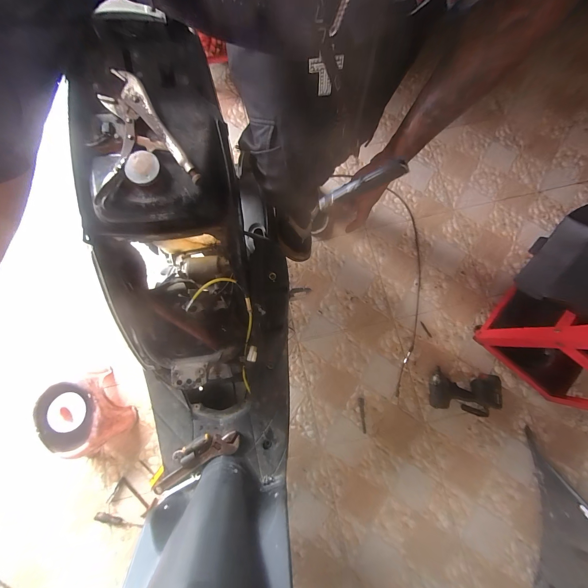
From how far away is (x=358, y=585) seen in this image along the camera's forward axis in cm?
96.7

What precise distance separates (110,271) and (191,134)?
0.296 meters

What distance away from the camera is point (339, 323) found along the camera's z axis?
1125 millimetres

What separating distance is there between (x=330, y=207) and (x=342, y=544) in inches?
51.51

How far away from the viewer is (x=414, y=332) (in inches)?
44.24

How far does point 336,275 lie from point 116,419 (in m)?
1.003

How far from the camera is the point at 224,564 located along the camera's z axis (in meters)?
0.555

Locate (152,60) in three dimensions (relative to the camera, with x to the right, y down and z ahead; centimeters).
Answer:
(-23.8, -39.1, 44.3)

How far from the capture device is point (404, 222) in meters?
1.210

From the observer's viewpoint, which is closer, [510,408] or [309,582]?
[309,582]

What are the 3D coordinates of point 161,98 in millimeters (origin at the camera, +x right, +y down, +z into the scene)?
(-224, -331, 448)

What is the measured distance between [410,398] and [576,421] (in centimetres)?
62.5

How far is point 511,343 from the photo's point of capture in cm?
92.3

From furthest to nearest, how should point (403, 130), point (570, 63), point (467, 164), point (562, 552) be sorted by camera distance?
point (570, 63) → point (467, 164) → point (562, 552) → point (403, 130)

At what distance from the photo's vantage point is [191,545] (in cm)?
58.8

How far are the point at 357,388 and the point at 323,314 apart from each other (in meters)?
0.322

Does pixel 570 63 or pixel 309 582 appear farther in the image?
pixel 570 63

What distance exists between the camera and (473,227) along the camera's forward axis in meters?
1.212

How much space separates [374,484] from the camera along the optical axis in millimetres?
1033

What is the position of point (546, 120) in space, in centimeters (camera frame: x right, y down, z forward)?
(121.0, -83.5, 131.0)

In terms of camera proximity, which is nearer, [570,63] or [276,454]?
[276,454]

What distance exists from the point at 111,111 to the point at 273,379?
713mm

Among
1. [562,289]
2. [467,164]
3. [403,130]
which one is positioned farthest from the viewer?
[467,164]
